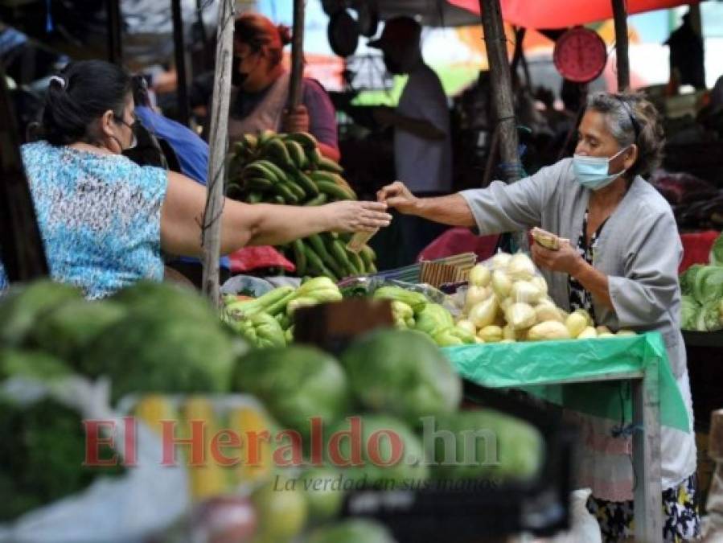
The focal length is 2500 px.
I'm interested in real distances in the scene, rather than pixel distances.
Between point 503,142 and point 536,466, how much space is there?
6494 millimetres

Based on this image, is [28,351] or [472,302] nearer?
[28,351]

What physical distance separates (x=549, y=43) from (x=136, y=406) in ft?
79.6

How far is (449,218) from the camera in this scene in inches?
345

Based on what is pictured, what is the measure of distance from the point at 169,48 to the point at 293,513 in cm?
2483

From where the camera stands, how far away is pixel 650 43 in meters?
29.4

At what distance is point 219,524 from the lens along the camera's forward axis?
2.93m

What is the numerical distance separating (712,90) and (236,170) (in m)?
7.36

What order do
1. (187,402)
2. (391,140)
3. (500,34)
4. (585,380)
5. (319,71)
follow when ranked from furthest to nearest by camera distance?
(319,71), (391,140), (500,34), (585,380), (187,402)

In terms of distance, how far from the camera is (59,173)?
7.23m

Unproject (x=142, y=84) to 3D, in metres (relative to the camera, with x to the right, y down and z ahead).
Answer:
(-0.93, -0.80, 10.67)

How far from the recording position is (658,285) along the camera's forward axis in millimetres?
7664

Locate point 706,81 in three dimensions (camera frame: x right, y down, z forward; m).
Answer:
(2.74, -1.51, 19.86)

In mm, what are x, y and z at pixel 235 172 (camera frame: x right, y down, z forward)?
(-590, -463, 11680)

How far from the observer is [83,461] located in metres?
3.07

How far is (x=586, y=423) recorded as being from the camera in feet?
26.1

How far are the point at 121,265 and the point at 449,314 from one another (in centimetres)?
111

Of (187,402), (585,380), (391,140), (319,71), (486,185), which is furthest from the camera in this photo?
(319,71)

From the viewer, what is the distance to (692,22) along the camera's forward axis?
1942cm

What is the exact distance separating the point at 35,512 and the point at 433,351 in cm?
90

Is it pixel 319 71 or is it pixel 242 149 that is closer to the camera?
pixel 242 149

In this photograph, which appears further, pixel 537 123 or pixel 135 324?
pixel 537 123

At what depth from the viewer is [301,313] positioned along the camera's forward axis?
3.95 metres
